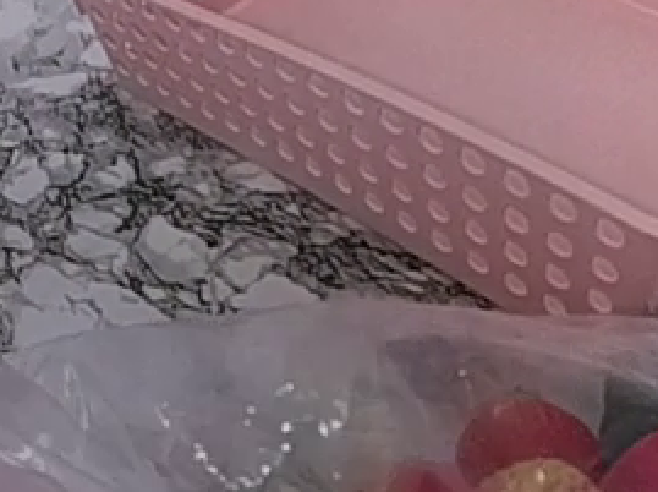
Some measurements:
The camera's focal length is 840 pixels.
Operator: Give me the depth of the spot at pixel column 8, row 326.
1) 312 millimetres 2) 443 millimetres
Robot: 1
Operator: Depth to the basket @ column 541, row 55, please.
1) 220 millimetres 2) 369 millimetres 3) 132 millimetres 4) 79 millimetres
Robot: 2
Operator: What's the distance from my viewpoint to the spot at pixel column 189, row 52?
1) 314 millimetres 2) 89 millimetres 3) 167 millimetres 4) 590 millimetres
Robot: 1
